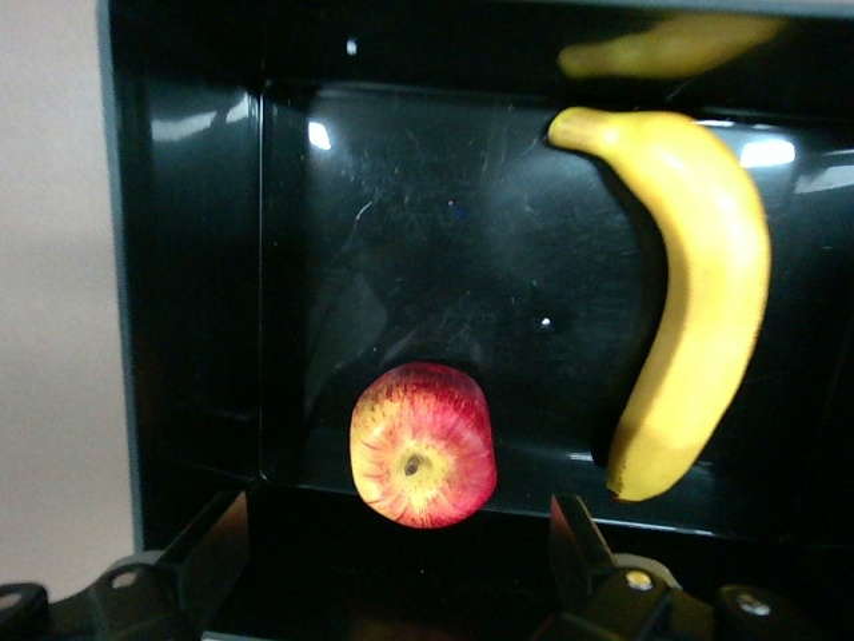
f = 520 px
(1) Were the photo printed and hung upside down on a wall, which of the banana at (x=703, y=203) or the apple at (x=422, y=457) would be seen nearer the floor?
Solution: The banana.
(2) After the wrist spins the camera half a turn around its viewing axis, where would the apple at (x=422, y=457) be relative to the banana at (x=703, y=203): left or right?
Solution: Right.
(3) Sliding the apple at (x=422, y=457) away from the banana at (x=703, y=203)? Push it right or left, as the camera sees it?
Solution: Left.
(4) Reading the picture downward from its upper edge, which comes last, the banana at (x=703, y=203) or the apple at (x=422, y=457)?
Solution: The apple.
